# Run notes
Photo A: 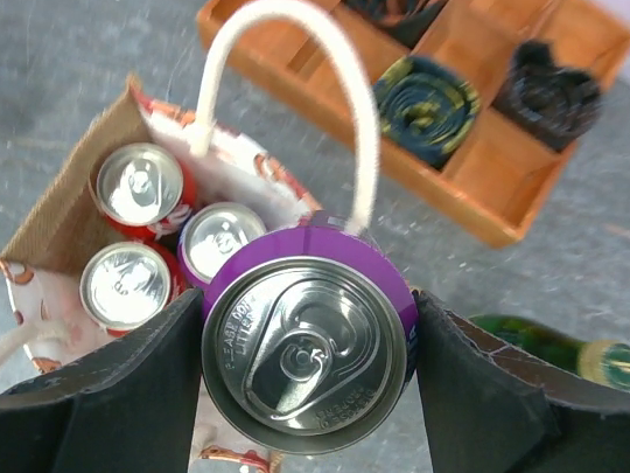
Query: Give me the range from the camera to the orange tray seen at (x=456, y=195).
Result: I'd say 393 millimeters.
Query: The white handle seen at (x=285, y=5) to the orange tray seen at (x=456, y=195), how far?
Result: ~243 millimeters
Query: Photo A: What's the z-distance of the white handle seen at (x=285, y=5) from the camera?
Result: I'd say 202 millimeters.
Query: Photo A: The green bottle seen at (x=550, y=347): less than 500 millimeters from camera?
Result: Yes.
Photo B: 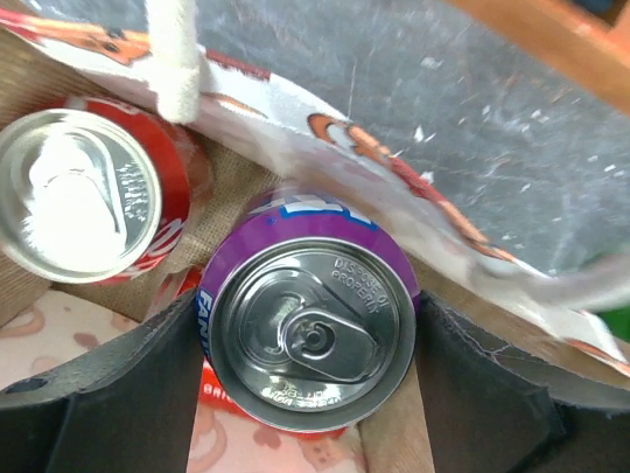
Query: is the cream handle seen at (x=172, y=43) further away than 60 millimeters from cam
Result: Yes.
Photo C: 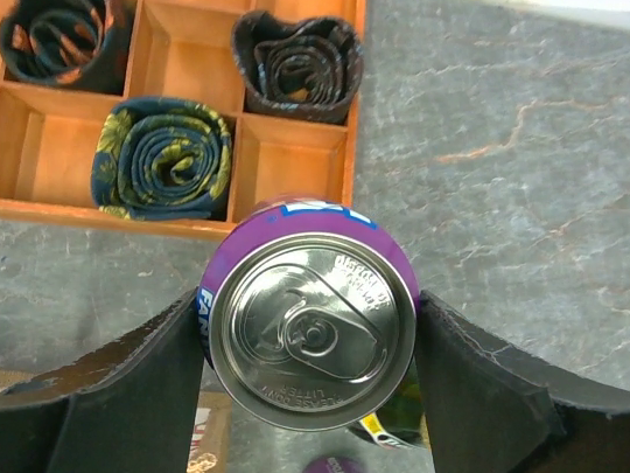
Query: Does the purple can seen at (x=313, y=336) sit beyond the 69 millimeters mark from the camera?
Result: Yes.
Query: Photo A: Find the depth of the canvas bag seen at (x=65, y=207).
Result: It's 275 millimeters away.
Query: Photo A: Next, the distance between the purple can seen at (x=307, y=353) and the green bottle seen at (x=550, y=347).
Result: My estimate is 219 millimeters.
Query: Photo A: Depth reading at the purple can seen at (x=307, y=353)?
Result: Around 117 millimeters.
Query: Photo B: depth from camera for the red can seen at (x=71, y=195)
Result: Its depth is about 140 millimeters.
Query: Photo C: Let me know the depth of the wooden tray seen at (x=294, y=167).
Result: It's 387 millimeters away.
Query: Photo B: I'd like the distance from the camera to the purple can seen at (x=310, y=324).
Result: 120 millimeters, roughly.
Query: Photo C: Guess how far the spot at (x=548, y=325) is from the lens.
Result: The camera is 402 millimeters from the spot at (x=548, y=325).
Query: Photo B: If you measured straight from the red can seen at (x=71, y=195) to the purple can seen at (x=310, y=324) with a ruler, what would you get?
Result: I get 85 millimeters.
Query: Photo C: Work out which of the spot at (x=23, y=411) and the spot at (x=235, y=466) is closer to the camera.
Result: The spot at (x=23, y=411), I think.
